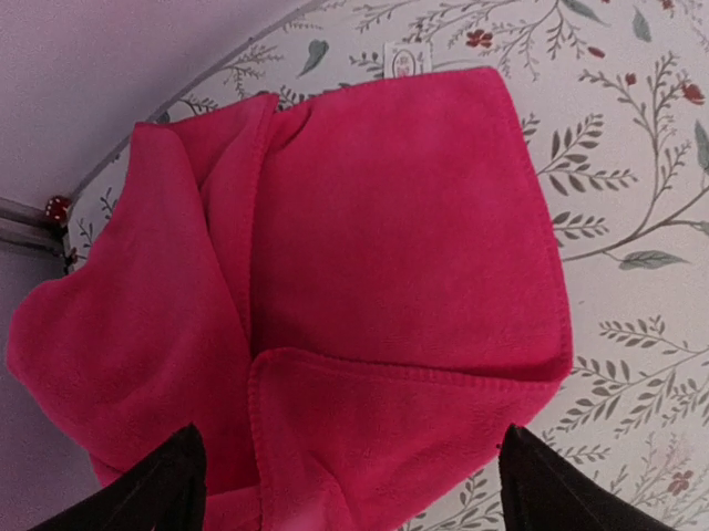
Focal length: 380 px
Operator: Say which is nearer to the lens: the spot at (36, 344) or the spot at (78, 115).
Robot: For the spot at (36, 344) versus the spot at (78, 115), closer to the camera is the spot at (36, 344).
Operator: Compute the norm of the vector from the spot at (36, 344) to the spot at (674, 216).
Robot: Taking depth into account, the spot at (36, 344) and the spot at (674, 216) are 296 mm apart.
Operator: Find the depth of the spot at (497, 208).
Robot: The camera's distance to the spot at (497, 208) comes out to 154 mm.
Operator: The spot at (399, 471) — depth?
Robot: The camera's distance to the spot at (399, 471) comes out to 143 mm.
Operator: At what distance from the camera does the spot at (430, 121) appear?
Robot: The camera depth at the spot at (430, 121) is 167 mm.
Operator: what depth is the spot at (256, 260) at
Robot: Measured from the camera, the spot at (256, 260) is 173 mm away.
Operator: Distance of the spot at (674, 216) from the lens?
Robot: The spot at (674, 216) lies at roughly 132 mm from the camera.
